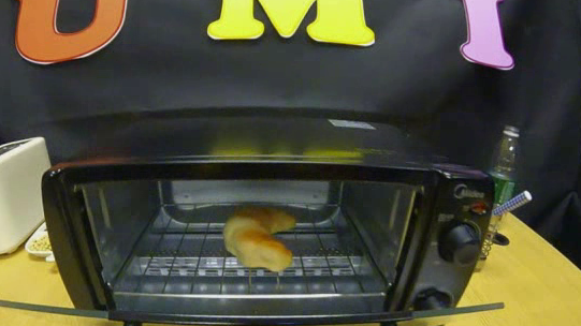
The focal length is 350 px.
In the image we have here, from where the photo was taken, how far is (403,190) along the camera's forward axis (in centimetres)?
26.1

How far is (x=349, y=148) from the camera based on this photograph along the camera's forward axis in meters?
0.27

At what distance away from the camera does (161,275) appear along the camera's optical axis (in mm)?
310

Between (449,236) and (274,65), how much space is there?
1.828 feet

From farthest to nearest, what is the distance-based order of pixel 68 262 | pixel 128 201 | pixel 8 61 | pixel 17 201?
pixel 8 61 > pixel 17 201 > pixel 128 201 > pixel 68 262

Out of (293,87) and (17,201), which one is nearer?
(17,201)

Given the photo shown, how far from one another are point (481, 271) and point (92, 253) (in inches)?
19.31

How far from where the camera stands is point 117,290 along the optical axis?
0.853 feet

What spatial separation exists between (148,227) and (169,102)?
0.39m

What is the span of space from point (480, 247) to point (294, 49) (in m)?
0.58

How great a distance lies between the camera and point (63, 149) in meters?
0.66

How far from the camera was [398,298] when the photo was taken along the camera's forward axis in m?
0.26

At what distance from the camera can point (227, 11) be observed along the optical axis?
657mm

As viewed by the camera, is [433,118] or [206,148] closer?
[206,148]

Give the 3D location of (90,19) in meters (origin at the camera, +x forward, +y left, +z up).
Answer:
(0.615, 0.417, 0.402)

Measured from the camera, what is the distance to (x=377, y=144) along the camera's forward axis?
29.8 centimetres

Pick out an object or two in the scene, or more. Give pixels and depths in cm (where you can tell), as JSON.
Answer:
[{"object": "wire rack", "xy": [242, 277]}, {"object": "oven", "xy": [269, 231], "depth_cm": 31.1}, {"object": "knobs", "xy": [460, 243], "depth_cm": 22.9}]

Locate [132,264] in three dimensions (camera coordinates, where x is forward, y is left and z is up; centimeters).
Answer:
(30.2, 15.8, -10.8)
